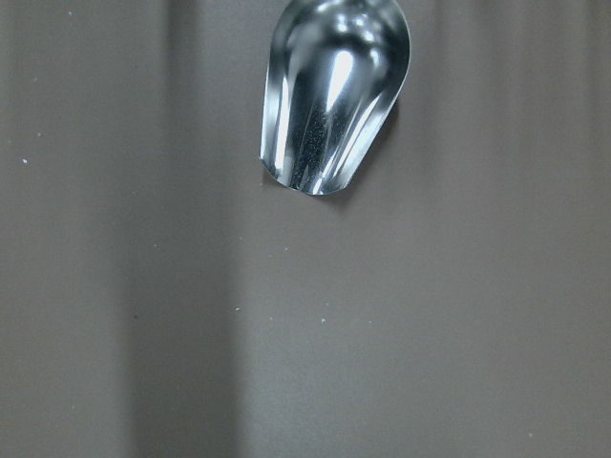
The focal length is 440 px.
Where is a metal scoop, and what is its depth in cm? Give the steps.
Position in the image: (340, 52)
Edges: (265, 88), (395, 101)
Size in the image = √((395 − 265)² + (101 − 88)²) = 131 px
True size ≈ 9.2 cm
Depth = focal length × true size ÷ size in the image = 440 × 9.2 ÷ 131 = 30.9 cm
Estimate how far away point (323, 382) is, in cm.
34.5
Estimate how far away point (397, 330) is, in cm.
34.4
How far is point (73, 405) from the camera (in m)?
0.343
